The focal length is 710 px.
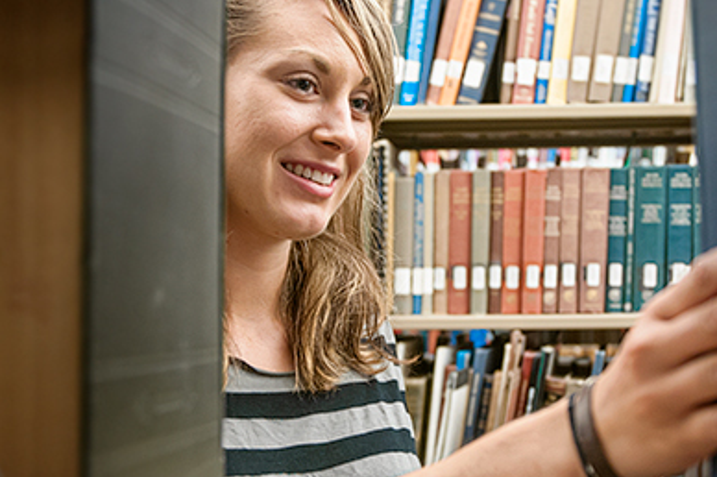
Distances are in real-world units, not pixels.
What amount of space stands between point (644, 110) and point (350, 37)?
0.73 metres

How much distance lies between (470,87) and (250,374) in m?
0.84

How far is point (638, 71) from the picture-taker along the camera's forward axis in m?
1.50

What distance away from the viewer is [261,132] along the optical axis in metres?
1.06

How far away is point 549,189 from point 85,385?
1.36 metres

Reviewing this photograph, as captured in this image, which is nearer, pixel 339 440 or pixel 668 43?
pixel 339 440

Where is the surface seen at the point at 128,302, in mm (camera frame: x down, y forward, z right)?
(26, 298, -93)

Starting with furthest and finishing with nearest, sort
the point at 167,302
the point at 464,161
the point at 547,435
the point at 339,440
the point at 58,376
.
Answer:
the point at 464,161
the point at 339,440
the point at 547,435
the point at 167,302
the point at 58,376

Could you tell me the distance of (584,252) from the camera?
1494mm

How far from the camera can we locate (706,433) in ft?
1.10

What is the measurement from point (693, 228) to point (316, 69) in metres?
0.90

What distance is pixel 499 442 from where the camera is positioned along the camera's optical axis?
0.50m

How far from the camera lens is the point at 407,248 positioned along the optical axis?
5.13ft

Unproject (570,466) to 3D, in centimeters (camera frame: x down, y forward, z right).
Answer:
(14, 43, 13)

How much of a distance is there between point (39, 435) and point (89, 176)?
10 centimetres

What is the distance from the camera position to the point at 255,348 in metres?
1.11

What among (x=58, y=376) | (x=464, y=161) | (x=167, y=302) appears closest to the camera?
(x=58, y=376)

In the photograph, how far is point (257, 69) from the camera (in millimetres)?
1062

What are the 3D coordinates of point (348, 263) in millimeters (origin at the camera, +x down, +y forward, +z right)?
(46, 1305, -17)

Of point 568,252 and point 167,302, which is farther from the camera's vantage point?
point 568,252

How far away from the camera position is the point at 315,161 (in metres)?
1.12

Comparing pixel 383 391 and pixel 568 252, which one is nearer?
pixel 383 391

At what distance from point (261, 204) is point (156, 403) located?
76 cm
